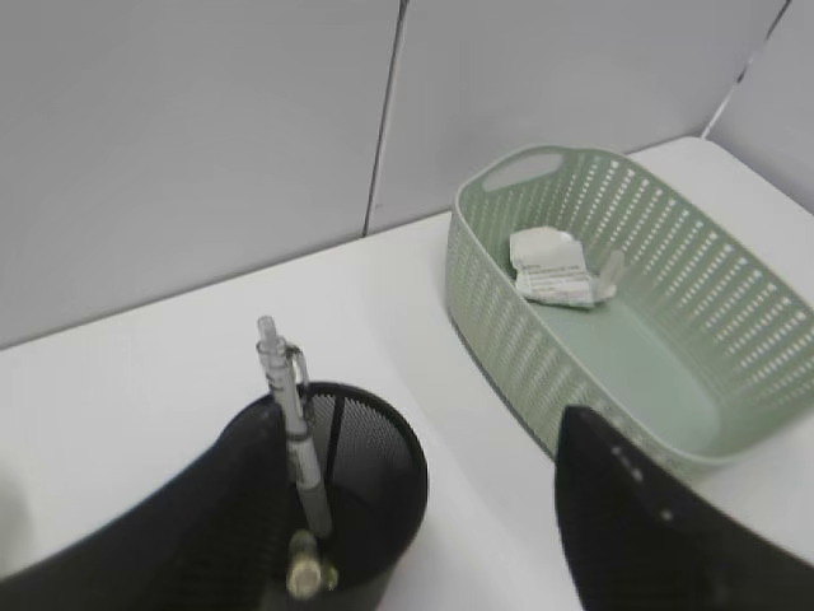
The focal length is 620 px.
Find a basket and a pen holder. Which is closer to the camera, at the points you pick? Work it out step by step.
Basket: pixel (693, 362), depth ≈ 40.6 cm
Pen holder: pixel (369, 451), depth ≈ 28.3 cm
Compare the depths: 28.3 < 40.6
Closer to the camera: pen holder
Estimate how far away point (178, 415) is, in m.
0.337
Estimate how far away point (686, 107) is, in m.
0.576
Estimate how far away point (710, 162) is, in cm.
58.4
